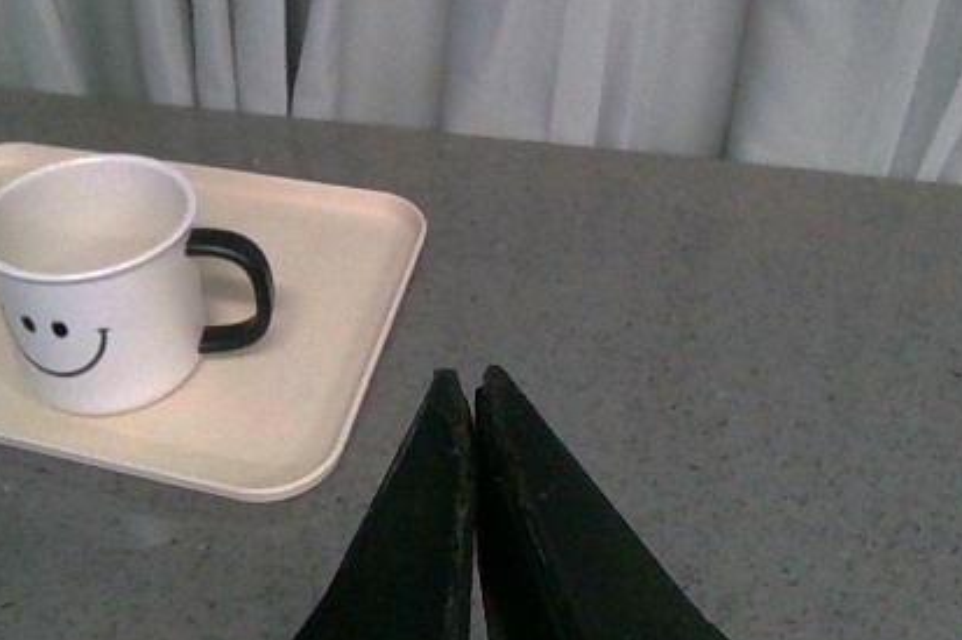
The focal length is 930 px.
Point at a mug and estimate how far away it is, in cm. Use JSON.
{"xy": [96, 282], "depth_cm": 37.4}
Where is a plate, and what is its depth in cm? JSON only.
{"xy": [329, 320], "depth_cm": 48.4}
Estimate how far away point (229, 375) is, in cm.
44.8
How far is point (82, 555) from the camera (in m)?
0.364
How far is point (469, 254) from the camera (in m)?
0.535
